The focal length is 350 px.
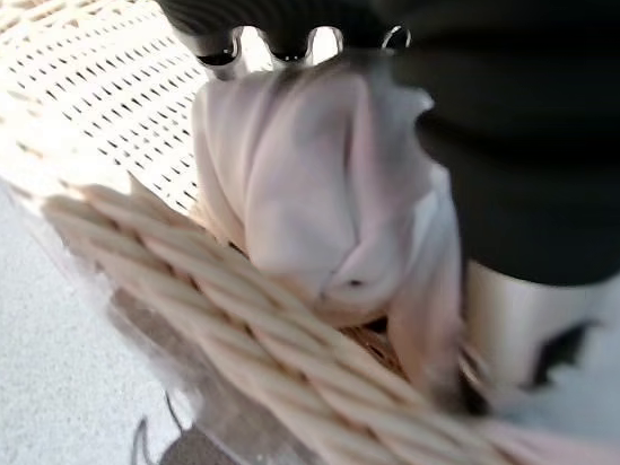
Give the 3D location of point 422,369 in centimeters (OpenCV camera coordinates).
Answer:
(3.2, 3.9, 10.1)

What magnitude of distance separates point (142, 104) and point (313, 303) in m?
0.14

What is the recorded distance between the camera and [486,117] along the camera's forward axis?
5.2cm

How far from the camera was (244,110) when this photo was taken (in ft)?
0.32

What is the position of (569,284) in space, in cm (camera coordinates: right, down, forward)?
(4.7, 0.9, 6.4)

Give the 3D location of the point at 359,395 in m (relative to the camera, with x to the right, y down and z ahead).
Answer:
(0.010, 0.034, 0.074)

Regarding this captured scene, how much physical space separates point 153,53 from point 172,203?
10.0 centimetres

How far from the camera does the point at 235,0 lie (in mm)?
72

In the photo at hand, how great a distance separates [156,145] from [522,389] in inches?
6.78

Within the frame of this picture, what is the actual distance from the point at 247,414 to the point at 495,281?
0.09 metres

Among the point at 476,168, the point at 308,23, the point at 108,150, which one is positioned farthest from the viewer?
the point at 108,150

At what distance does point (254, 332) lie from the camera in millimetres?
81

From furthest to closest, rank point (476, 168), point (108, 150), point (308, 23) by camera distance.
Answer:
point (108, 150), point (308, 23), point (476, 168)

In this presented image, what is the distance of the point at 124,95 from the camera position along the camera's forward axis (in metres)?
0.18

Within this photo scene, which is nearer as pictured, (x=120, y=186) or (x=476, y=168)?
(x=476, y=168)

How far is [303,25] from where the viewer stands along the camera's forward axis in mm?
79

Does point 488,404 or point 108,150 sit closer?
point 488,404

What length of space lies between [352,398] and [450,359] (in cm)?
3.4

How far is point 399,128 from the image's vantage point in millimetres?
84

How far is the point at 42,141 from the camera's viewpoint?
0.10 metres

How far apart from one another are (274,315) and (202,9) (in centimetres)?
6.8

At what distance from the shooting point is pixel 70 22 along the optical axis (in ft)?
0.61

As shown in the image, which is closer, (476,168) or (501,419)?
(476,168)
